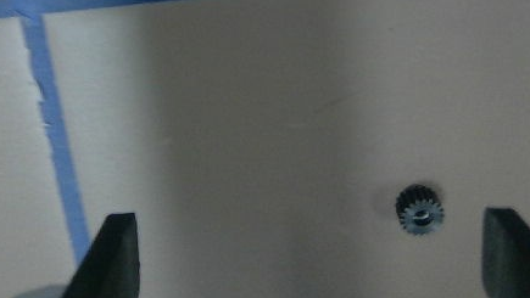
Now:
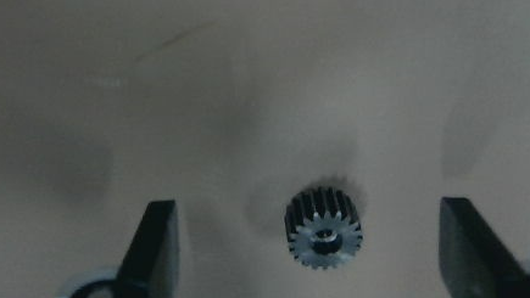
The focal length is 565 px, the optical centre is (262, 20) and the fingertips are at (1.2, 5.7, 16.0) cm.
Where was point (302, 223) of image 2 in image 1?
[408, 206]
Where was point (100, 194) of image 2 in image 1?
[285, 191]
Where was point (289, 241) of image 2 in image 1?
[400, 218]
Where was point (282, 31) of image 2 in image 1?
[397, 96]
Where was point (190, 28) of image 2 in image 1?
[346, 95]
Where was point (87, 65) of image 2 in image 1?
[286, 116]
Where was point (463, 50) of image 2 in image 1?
[502, 104]
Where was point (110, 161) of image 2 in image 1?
[293, 171]
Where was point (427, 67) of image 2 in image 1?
[481, 114]
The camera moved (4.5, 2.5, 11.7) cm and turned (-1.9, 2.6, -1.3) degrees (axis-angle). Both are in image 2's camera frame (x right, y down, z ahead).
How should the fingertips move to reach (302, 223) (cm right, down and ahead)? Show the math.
Match in image 1: (408, 206)
Lens distortion: small
Corrected for the turn = (408, 206) rotated by (1.9, -2.6, 1.3) degrees = (376, 187)
Parallax in x = 376 − 302 = 74 px
Pixels from centre = 376 − 262 = 114 px
Depth = (focal length × move right − pixels from centre × move ahead) / parallax = (565 × 4.5 − 114 × 11.7) / 74 = (2542.5 − 1333.8) / 74 = 1208.7 / 74 = 16.3 cm
Right of the camera = (x − centre x) × depth / focal length = (302 − 262) × 16.3 / 565 = 1.2 cm
Down from the camera = (y − centre y) × depth / focal length = (223 − 20) × 16.3 / 565 = 5.9 cm
Offset = (right, down, depth) − fingertips = (1.2, 5.9, 16.3) − (1.2, 5.7, 16.0) = (0.0, 0.2, 0.3) cm
Between the fingers? yes
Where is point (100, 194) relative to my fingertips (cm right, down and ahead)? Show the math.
Match in image 1: (285, 191)
Lens distortion: small
Corrected for the turn = (285, 191) rotated by (1.9, -2.6, 1.3) degrees = (256, 171)
Parallax in x = 256 − 100 = 156 px
Pixels from centre = 256 − 262 = -6 px
Depth = (focal length × move right − pixels from centre × move ahead) / parallax = (565 × 4.5 − (-6) × 11.7) / 156 = (2542.5 − (-70.2)) / 156 = 2612.7 / 156 = 16.7 cm
Right of the camera = (x − centre x) × depth / focal length = (100 − 262) × 16.7 / 565 = -4.8 cm
Down from the camera = (y − centre y) × depth / focal length = (194 − 20) × 16.7 / 565 = 5.1 cm
Offset = (right, down, depth) − fingertips = (-4.8, 5.1, 16.7) − (1.2, 5.7, 16.0) = (-6.0, -0.6, 0.7) cm
Between the fingers? no
